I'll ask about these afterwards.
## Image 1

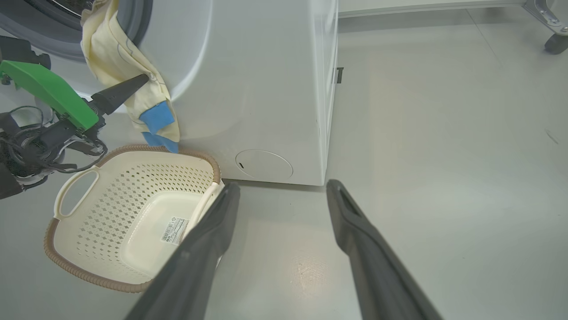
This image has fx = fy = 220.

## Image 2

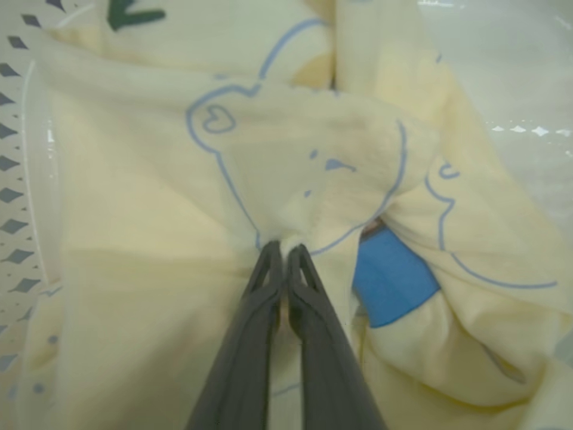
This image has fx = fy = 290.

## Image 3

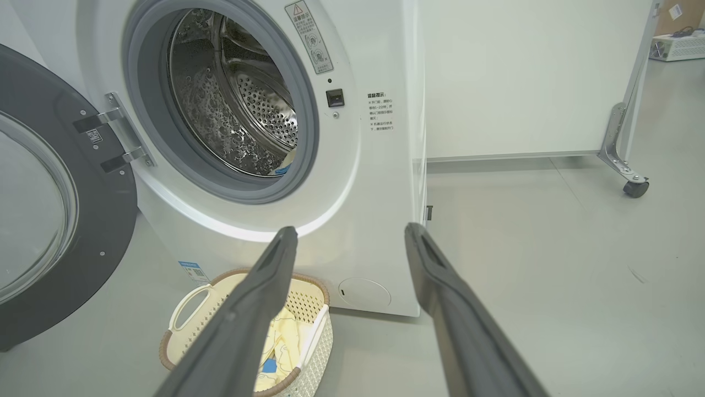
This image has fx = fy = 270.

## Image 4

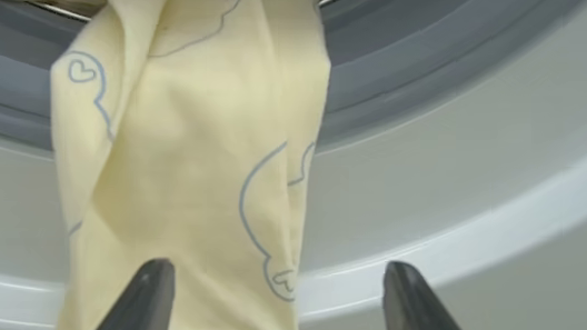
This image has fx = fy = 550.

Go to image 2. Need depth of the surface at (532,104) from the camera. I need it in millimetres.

126 mm

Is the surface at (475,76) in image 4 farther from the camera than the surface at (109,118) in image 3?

no

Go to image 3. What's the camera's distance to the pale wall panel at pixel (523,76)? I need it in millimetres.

802 mm

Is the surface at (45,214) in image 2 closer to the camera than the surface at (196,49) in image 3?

yes

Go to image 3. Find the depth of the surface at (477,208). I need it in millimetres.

848 mm

